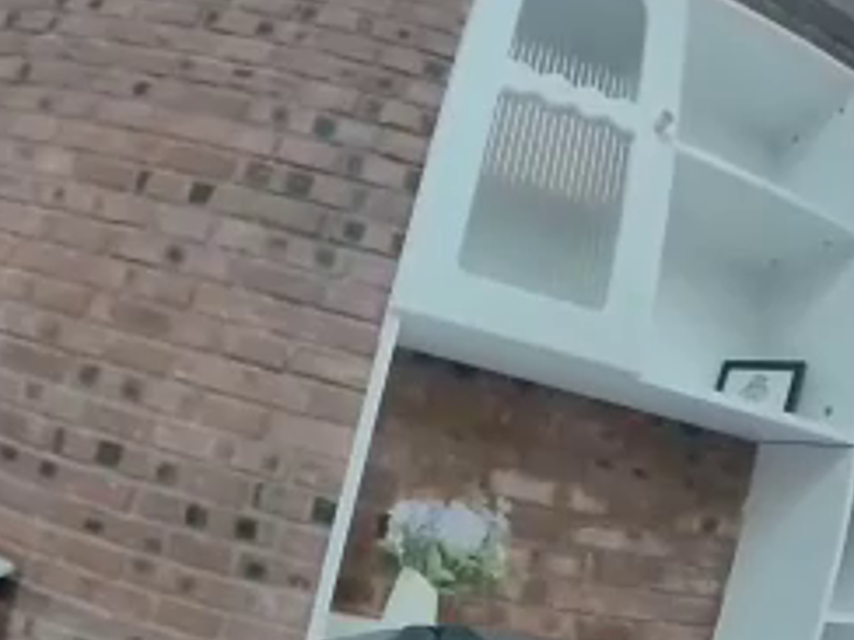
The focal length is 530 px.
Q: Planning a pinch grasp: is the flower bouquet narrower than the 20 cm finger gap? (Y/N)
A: Y.
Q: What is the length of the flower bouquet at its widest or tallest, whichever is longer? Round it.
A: Approximately 16 cm.
